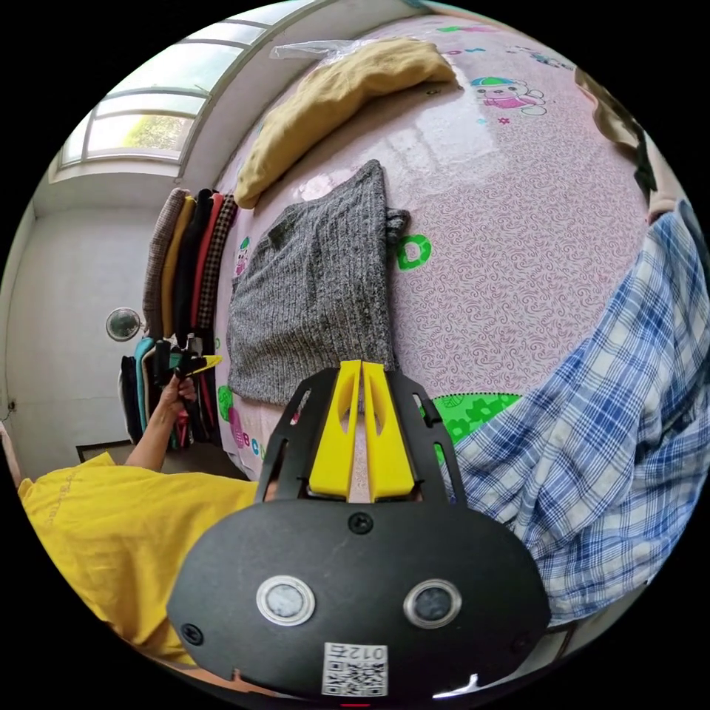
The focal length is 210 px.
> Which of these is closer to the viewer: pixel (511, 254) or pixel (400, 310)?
pixel (511, 254)
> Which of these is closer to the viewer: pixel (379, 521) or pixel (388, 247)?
pixel (379, 521)
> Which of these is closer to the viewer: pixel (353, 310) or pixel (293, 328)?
pixel (353, 310)
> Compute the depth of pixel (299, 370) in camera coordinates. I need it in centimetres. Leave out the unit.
35.1
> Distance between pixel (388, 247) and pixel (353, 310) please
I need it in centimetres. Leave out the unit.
9.0
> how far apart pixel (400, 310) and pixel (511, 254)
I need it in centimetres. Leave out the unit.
13.6
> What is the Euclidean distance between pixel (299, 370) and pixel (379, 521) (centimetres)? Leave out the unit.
32.5
